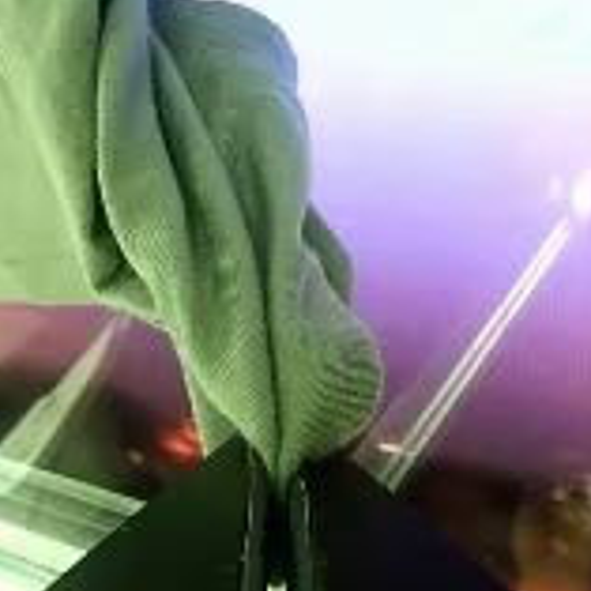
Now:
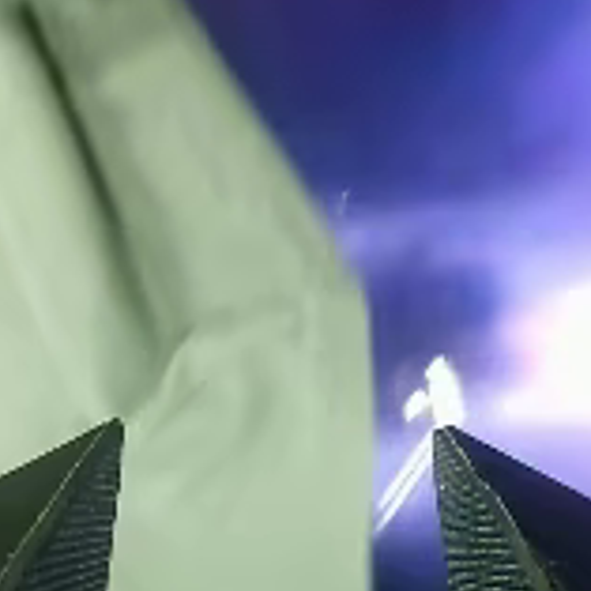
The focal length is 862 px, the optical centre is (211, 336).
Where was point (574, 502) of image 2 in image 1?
on the gripper
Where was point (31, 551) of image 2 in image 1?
on the gripper
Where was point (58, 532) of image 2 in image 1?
on the gripper
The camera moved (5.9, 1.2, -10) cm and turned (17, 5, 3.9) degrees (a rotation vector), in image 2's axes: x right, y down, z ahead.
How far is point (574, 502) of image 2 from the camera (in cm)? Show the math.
Match in image 1: it moves with the camera, so can't triangulate
Depth ≈ 13.3 cm
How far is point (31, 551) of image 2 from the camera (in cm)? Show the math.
Match in image 1: it moves with the camera, so can't triangulate
Depth ≈ 12.2 cm
